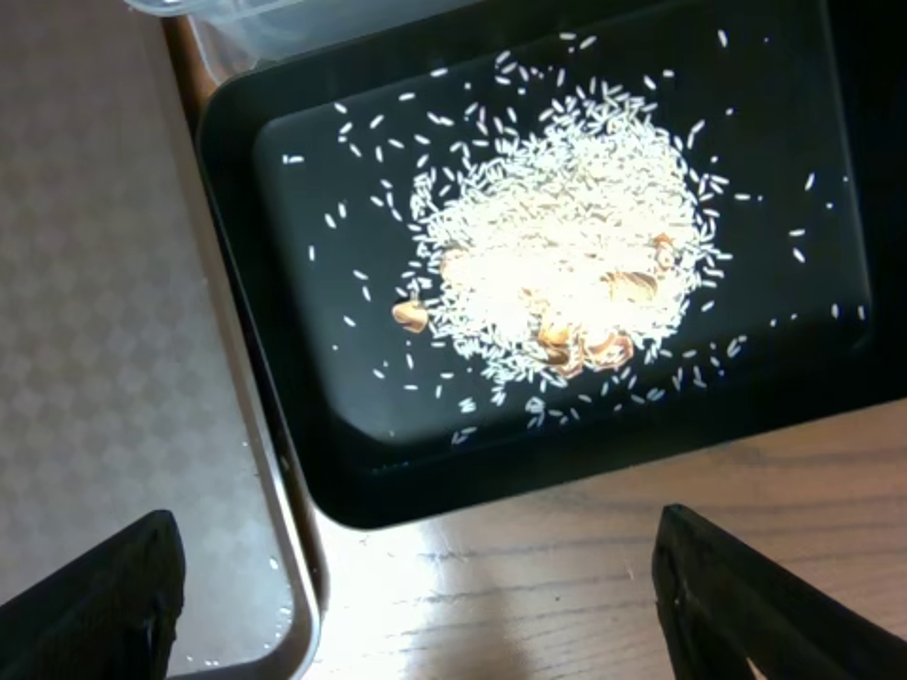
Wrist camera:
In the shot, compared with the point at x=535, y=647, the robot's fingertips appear higher.
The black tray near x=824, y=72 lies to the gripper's right.
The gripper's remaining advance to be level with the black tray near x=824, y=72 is 8.3 in.
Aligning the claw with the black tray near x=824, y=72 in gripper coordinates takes 6.9 in right and 2.6 in up.
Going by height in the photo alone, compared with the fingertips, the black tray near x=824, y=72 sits higher.
